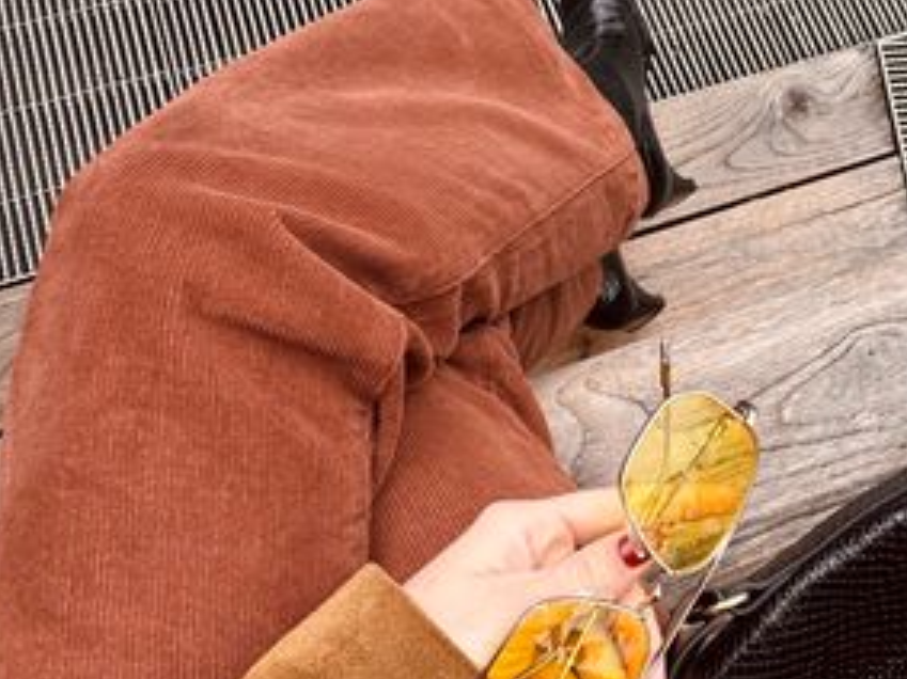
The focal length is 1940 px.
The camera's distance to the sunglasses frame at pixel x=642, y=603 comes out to 569 millimeters.
